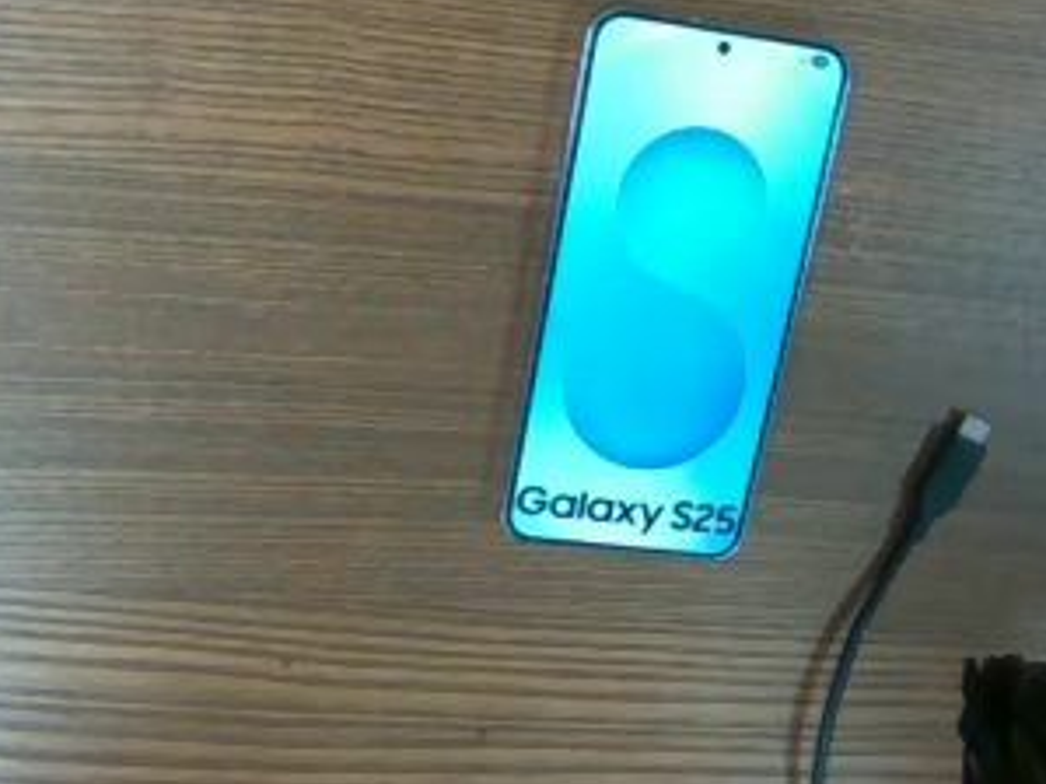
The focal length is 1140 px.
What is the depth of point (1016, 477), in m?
0.342
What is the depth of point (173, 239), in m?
0.292
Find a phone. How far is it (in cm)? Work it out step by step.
Position in the image: (711, 103)
Edge pixels: (632, 549), (723, 28)
Apparent span = √((723 − 632)² + (549 − 28)²) = 529 px
Real span ≈ 14.4 cm
Distance = focal length × real span ÷ apparent span = 1140 × 14.4 ÷ 529 = 31.0 cm
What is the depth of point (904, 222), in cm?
31.6
